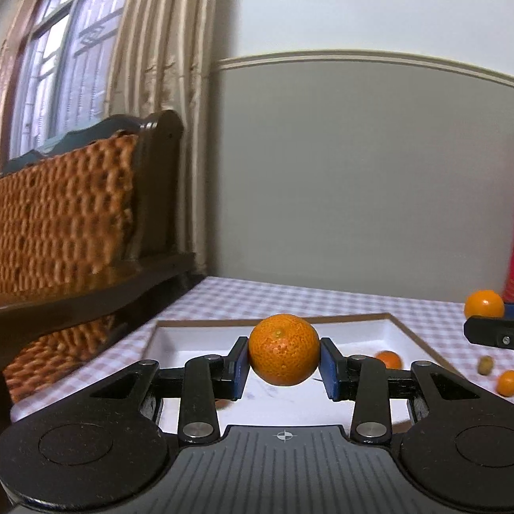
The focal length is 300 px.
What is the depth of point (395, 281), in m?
0.633
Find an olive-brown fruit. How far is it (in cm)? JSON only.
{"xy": [485, 365], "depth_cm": 31.2}
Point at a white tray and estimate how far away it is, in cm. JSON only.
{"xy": [189, 343], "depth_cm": 36.1}
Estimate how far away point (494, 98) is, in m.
0.460
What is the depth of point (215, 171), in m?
0.671
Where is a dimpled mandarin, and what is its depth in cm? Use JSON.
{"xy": [284, 350], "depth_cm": 12.8}
